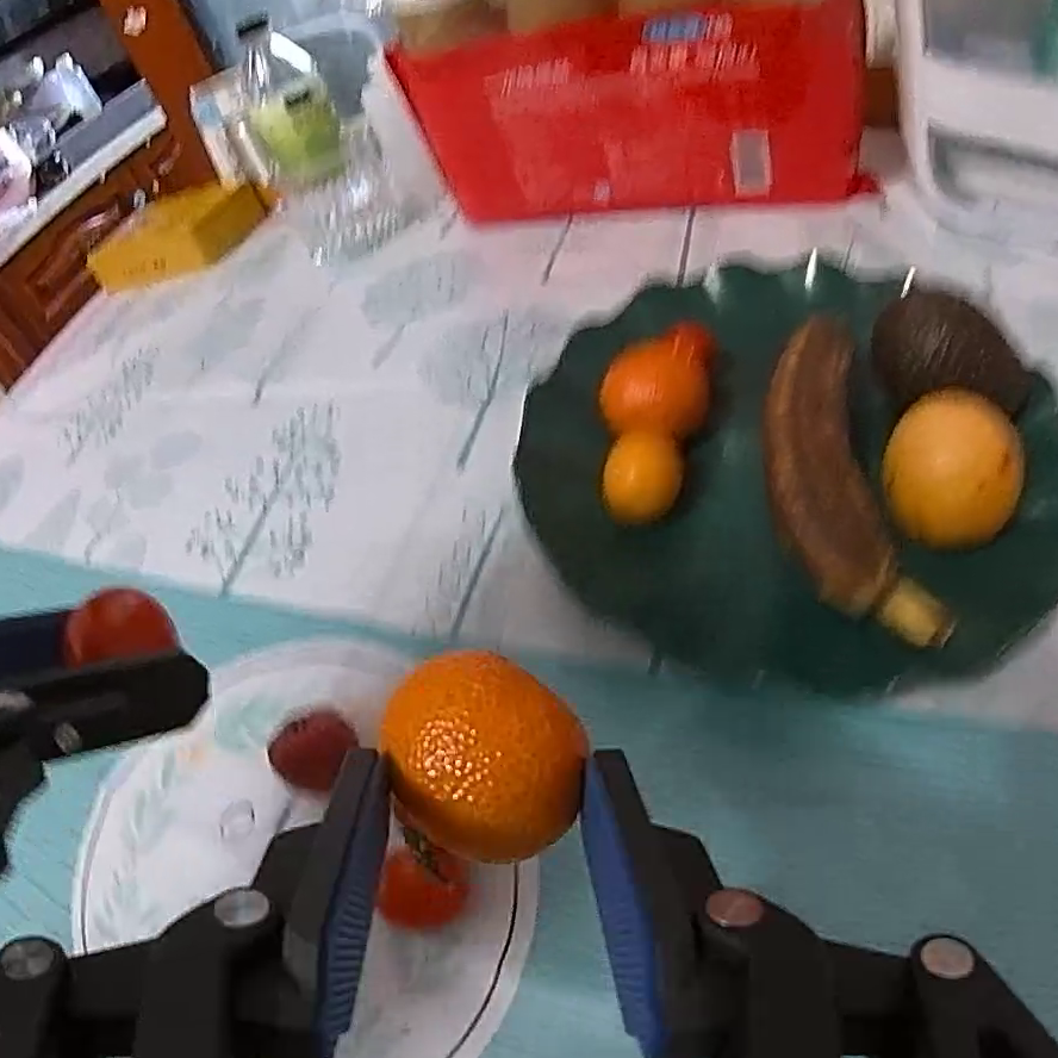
If the orange located at column 484, row 751 were nudged slightly to the right from the camera's view, would the orange located at column 484, row 751 and the small red fruit located at column 312, row 746 end up further apart or closer together?
=> further apart
Suppose a hand passes sideways just in front of the lens, blocking the orange located at column 484, row 751 later than the small red fruit located at column 312, row 746. From which side, left or right, did it enter?
=> left
